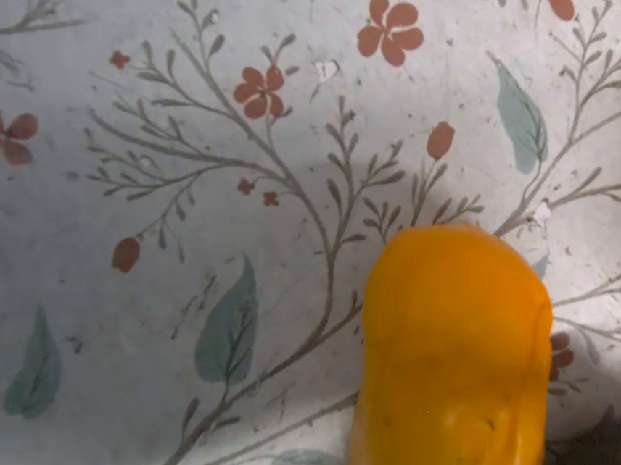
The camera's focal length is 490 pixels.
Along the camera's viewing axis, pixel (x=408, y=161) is 13 centimeters out.
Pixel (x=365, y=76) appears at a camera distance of 13 centimeters.
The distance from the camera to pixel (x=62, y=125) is 14 centimeters.
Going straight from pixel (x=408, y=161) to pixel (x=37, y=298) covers 10 centimeters.
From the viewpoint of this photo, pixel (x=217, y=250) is 14 centimeters away.
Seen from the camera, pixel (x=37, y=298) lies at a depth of 14 centimeters.
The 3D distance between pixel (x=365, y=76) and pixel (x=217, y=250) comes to 6 centimeters.
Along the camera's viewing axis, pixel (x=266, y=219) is 14 centimeters out.
